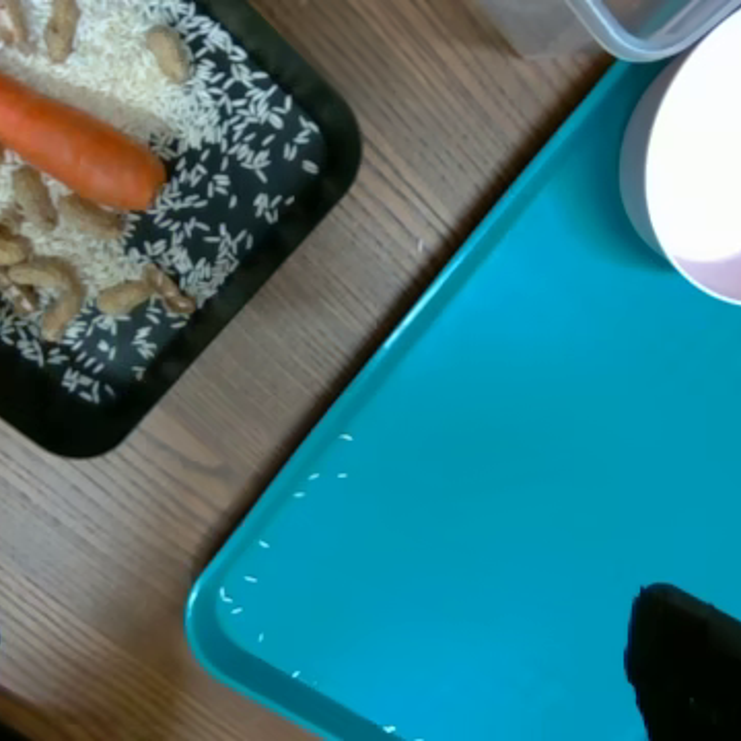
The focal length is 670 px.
Is the carrot's pixel x-coordinate less than half the image width?

Yes.

Which way, left or right, should the robot turn its wrist to bring the teal tray located at <602, 433> to the middle of the picture?

Right.

